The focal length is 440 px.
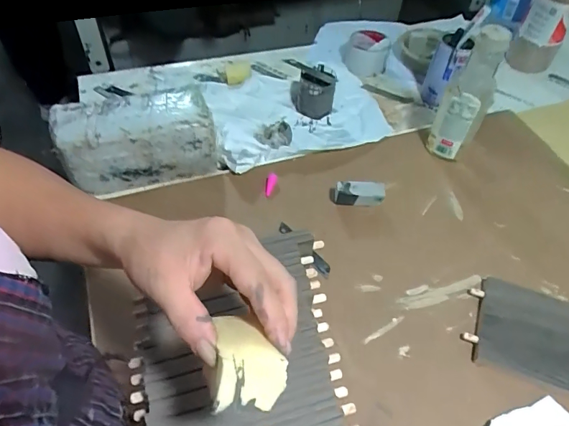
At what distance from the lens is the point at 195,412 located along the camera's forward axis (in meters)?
0.35

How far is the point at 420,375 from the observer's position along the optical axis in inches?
19.43

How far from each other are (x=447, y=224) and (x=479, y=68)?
22.1cm

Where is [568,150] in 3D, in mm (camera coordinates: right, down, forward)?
(460, -101, 708)

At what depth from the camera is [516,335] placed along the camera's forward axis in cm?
50.6

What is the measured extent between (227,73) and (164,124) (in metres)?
0.27

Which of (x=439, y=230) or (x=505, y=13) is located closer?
(x=439, y=230)

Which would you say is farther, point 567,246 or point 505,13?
point 505,13

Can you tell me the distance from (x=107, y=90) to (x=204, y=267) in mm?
648

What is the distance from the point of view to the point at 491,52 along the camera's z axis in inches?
22.40

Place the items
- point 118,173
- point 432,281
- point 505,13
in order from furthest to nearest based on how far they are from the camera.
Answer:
point 505,13
point 118,173
point 432,281

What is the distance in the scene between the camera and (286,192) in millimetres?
648

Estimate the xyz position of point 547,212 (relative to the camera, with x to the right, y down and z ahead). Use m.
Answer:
(0.425, -0.001, 0.709)

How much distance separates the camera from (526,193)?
2.366 ft

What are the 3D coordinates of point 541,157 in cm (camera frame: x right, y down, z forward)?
(41.9, -9.1, 71.4)

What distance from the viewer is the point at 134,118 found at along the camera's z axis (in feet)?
1.99

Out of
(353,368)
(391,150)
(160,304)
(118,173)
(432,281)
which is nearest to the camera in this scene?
(160,304)

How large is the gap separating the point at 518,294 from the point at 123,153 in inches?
21.52

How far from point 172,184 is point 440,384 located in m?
0.46

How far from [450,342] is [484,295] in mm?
76

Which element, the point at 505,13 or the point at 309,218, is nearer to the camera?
the point at 309,218

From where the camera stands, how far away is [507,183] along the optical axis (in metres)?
0.73

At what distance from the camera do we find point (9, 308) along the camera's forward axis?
24.2 cm
